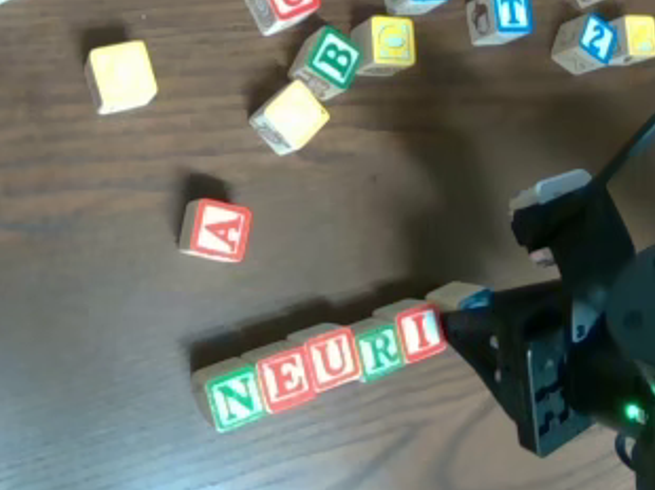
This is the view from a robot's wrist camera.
### Reading the scene right to left like a line of text, which comes first, the yellow cube @ (119, 74) or the blue-faced cube @ (499, 15)?
the blue-faced cube

### Should the camera pan left to bring the yellow cube @ (119, 74) to the centre of the shot?
yes

### Which half of the picture (left or right) would you mask so that the blue-faced cube @ (499, 15) disappears?
right

